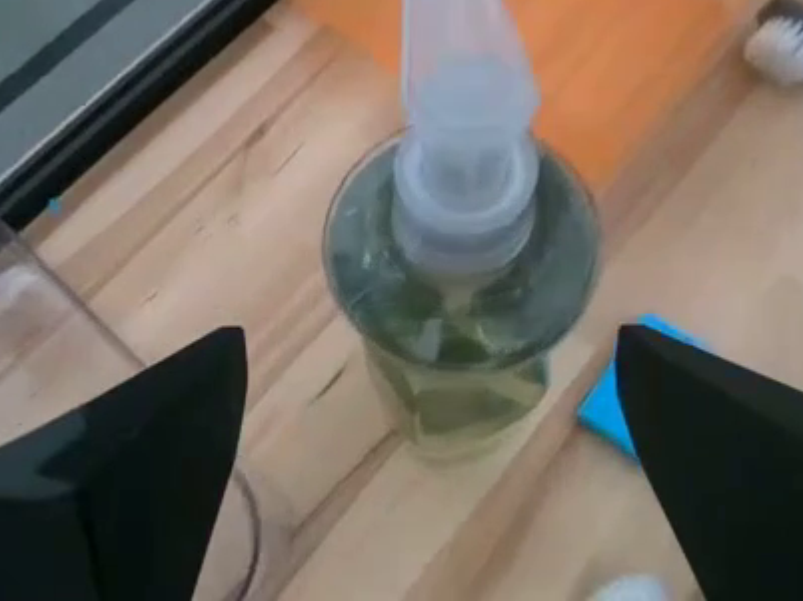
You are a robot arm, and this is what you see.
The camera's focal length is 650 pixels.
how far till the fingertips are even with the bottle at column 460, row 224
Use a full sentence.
Only counting the approach direction, the bottle at column 460, row 224 is forward of the fingertip plane by 2.4 cm.

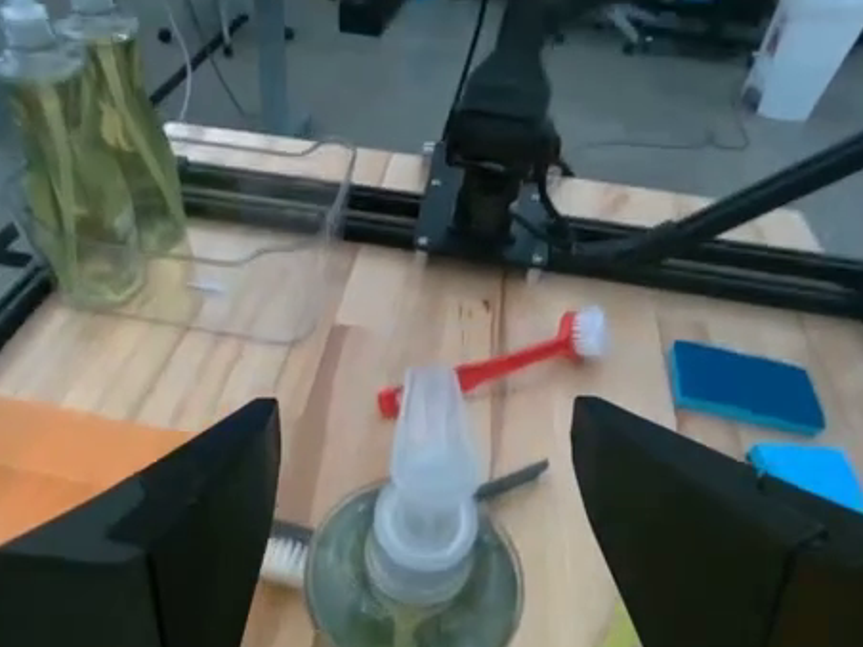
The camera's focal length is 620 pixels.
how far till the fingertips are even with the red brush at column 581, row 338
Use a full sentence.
Only counting the approach direction, the red brush at column 581, row 338 is forward of the fingertip plane by 35.9 cm.

